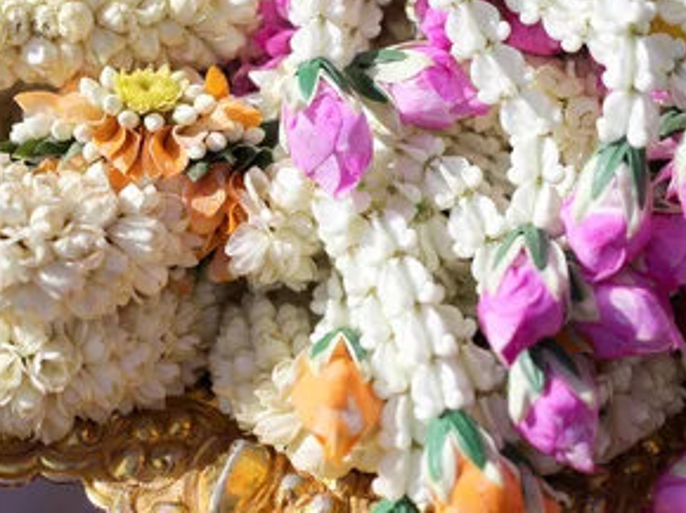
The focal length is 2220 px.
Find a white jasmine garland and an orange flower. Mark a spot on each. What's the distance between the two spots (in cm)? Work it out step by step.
White jasmine garland: pixel (29, 15), depth ≈ 57.5 cm
Orange flower: pixel (334, 400), depth ≈ 54.3 cm
Gap in the image plane ≈ 12.4 cm
Depth gap = 57.5 − 54.3 = 3.2 cm
Distance = √(gap in the image plane² + depth gap²) = √(12.4² + 3.2²) = 12.8 cm
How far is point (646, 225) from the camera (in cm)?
54.8
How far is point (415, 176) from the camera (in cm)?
56.8
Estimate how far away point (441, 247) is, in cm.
56.2
